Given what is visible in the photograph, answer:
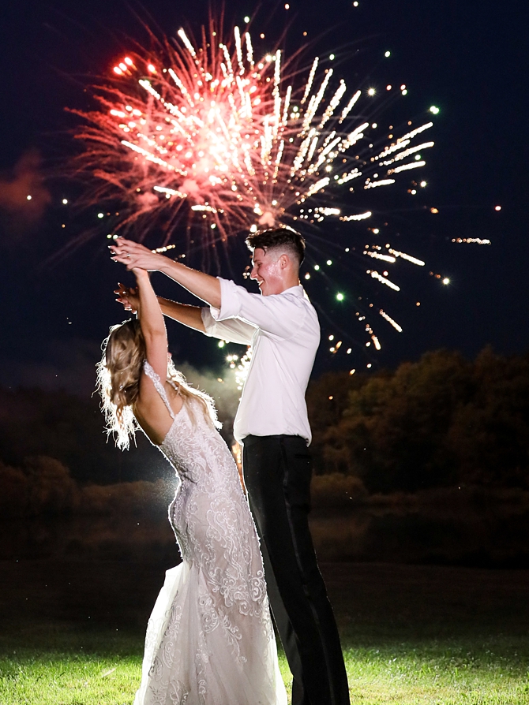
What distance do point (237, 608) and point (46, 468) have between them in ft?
162

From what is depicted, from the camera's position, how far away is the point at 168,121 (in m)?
12.1

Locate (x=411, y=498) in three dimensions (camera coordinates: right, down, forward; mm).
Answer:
(8762, 8713, 55283)

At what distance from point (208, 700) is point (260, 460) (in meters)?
1.45

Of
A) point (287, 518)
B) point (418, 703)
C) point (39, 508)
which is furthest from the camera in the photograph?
point (39, 508)

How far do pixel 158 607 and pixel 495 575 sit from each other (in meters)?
16.2

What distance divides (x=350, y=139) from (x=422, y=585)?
33.9 ft

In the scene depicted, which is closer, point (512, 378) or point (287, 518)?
point (287, 518)

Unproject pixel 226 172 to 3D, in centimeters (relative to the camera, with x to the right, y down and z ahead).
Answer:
(-50, -234, 1174)

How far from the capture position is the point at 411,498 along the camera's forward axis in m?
55.3

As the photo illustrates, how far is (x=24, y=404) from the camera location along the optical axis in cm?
5344

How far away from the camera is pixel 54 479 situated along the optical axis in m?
53.1

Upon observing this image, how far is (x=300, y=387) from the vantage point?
572 cm

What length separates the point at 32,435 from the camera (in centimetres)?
5338

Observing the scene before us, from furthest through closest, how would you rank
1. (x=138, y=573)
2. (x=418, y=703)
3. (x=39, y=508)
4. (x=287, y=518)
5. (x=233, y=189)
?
(x=39, y=508), (x=138, y=573), (x=233, y=189), (x=418, y=703), (x=287, y=518)

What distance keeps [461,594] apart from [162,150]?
10.1m

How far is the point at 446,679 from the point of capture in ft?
27.5

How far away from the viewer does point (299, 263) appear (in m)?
5.92

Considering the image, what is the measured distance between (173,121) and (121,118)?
0.69 metres

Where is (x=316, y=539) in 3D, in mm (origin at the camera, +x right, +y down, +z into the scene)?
(1808, 6596, 32574)

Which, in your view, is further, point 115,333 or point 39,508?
point 39,508

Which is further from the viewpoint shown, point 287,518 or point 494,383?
point 494,383

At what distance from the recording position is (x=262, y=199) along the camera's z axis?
463 inches
